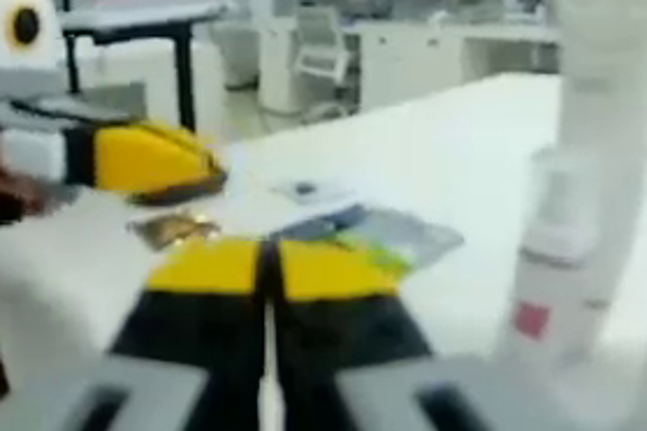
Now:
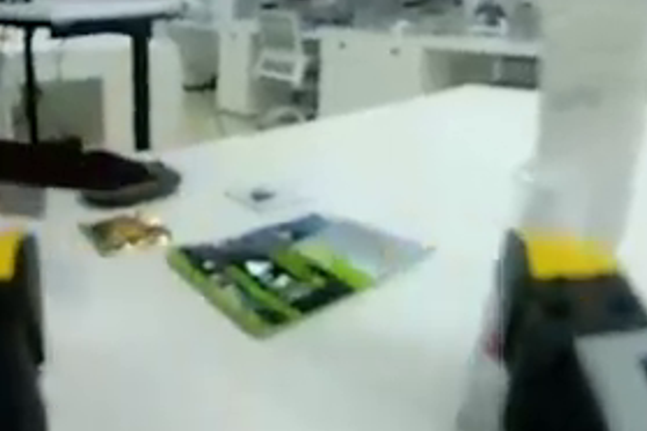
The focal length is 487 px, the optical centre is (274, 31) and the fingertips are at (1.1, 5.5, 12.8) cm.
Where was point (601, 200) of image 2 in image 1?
[614, 183]
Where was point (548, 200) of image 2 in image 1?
[561, 186]
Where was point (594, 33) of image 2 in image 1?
[604, 25]
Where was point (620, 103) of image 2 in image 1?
[631, 91]
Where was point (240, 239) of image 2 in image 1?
[285, 232]
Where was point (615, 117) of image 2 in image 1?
[627, 104]
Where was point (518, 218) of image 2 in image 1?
[533, 205]
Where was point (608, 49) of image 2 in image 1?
[617, 41]
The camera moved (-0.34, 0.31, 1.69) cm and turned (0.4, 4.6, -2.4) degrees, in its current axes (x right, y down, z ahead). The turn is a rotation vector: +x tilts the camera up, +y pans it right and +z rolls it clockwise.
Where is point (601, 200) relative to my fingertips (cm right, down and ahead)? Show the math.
Same point in image 1: (614, 183)
Lens distortion: too large to triangulate
Depth ≈ 16.5 cm
Right of the camera ≈ 14.0 cm
Down from the camera ≈ 7.3 cm
Offset = (right, down, depth) - fingertips = (14.0, 7.3, 16.5) - (1.1, 5.5, 12.8) = (12.9, 1.8, 3.7) cm
Would the fingertips close on that exact spot? no
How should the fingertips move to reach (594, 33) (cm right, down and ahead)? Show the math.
Same point in image 1: (604, 25)
Lens distortion: too large to triangulate
Depth ≈ 17.4 cm
Right of the camera ≈ 13.6 cm
Down from the camera ≈ 0.1 cm
Offset = (right, down, depth) - fingertips = (13.6, 0.1, 17.4) - (1.1, 5.5, 12.8) = (12.5, -5.4, 4.6) cm
Would the fingertips close on that exact spot? no
